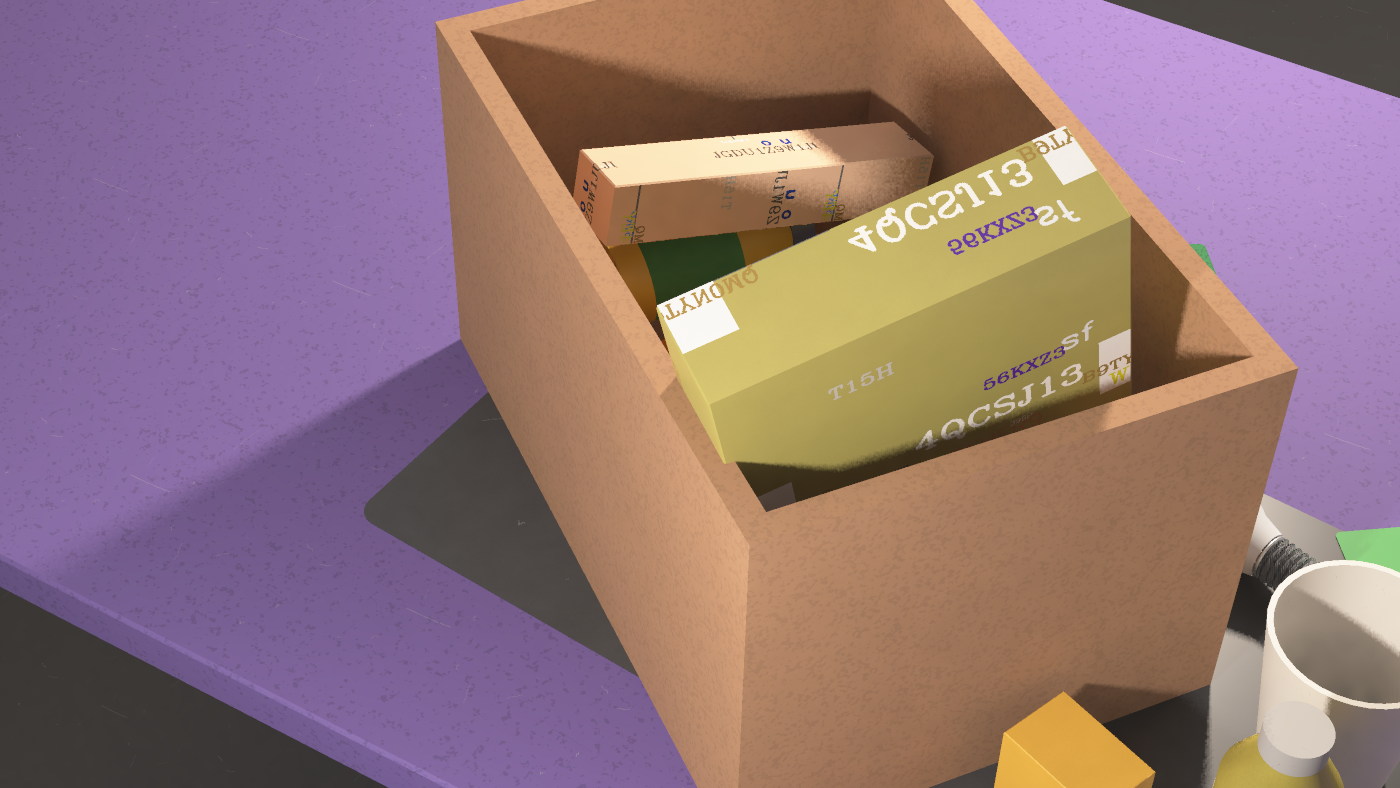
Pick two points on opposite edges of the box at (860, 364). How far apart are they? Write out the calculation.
Physical span ≈ 19.0 cm
Edges: (707, 432), (1130, 246)
Span in the image = sqrt((1130 - 707)^2 + (432 - 246)^2) = 462 px
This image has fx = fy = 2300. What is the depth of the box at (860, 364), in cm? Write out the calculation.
Distance from the camera = focal length * physical span / span in the image = 2300 * 19.0 / 462 = 94.6 cm
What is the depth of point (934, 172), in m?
1.25
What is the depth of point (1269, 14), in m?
2.60
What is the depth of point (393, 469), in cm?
124.2
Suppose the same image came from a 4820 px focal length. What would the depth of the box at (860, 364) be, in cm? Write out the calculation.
Distance from the camera = focal length * physical span / span in the image = 4820 * 19.0 / 462 = 198.2 cm
